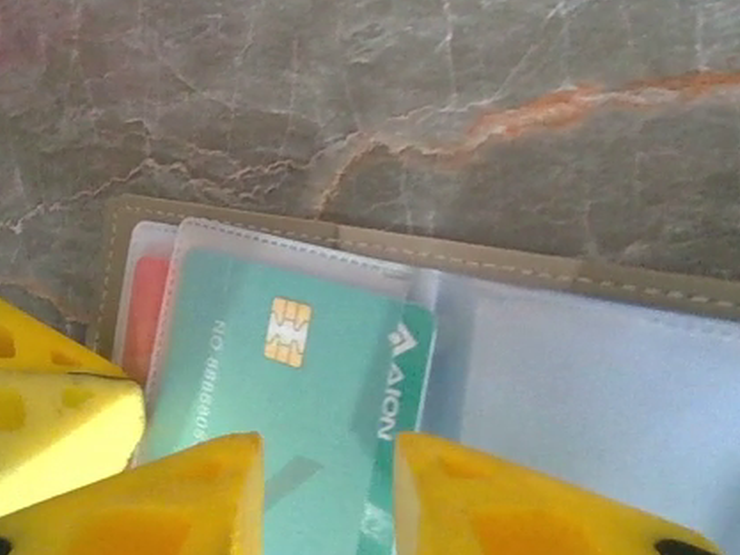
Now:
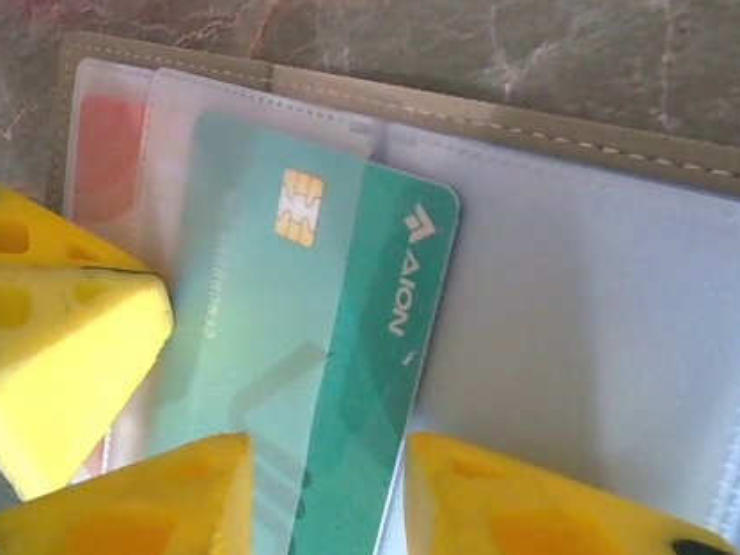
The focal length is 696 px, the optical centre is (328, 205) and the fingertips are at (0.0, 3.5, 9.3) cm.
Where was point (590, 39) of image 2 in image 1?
[681, 246]
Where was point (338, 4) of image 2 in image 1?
[425, 169]
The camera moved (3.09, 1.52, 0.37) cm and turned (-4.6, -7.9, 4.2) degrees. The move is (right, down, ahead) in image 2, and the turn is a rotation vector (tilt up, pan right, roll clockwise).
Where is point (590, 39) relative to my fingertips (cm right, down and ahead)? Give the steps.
Match in image 1: (681, 246)
Lens distortion: small
Without the rotation = (681, 246) rotated by (4.6, 7.9, -4.2) degrees = (812, 159)
Parallax in x = 812 − 590 = 222 px
Pixels from centre = 812 − 328 = 484 px
Depth = (focal length × move right − pixels from centre × move ahead) ÷ parallax = (696 × 3.09 − 484 × 0.37) ÷ 222 = (2150.64 − 179.08) ÷ 222 = 1971.56 ÷ 222 = 8.9 cm
Right of the camera = (x − centre x) × depth ÷ focal length = (590 − 328) × 8.9 ÷ 696 = 3.4 cm
Down from the camera = (y − centre y) × depth ÷ focal length = (39 − 205) × 8.9 ÷ 696 = -2.1 cm
From the fingertips = (right, down, depth) − fingertips = (3.4, -2.1, 8.9) − (0.0, 3.5, 9.3) = (3.4, -5.6, -0.4) cm
Is that point where the fingertips would close? no
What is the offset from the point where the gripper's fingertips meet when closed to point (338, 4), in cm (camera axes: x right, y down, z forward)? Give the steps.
Match in image 1: (425, 169)
Lens distortion: small
Without the rotation = (425, 169) rotated by (4.6, 7.9, -4.2) degrees = (521, 100)
Parallax in x = 521 − 338 = 183 px
Pixels from centre = 521 − 328 = 193 px
Depth = (focal length × move right − pixels from centre × move ahead) ÷ parallax = (696 × 3.09 − 193 × 0.37) ÷ 183 = (2150.64 − 71.41) ÷ 183 = 2079.23 ÷ 183 = 11.4 cm
Right of the camera = (x − centre x) × depth ÷ focal length = (338 − 328) × 11.4 ÷ 696 = 0.2 cm
Down from the camera = (y − centre y) × depth ÷ focal length = (4 − 205) × 11.4 ÷ 696 = -3.3 cm
From the fingertips = (right, down, depth) − fingertips = (0.2, -3.3, 11.4) − (0.0, 3.5, 9.3) = (0.2, -6.8, 2.1) cm
Is that point where the fingertips would close? no
